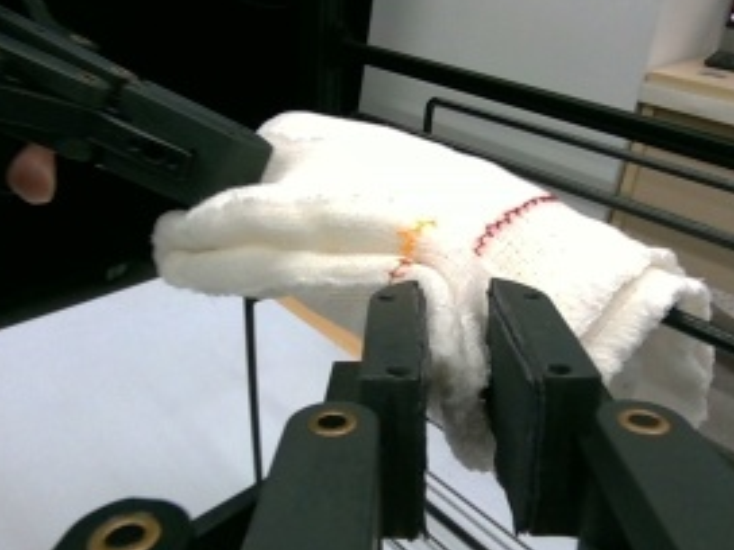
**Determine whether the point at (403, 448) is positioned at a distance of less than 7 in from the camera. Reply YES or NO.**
YES

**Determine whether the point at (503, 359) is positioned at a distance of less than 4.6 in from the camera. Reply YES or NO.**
YES

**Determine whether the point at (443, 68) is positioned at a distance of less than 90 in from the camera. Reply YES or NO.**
YES

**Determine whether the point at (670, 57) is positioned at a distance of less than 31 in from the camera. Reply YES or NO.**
NO

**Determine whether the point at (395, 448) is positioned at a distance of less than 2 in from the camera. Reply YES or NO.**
NO

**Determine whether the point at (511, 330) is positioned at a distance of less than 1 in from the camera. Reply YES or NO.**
NO

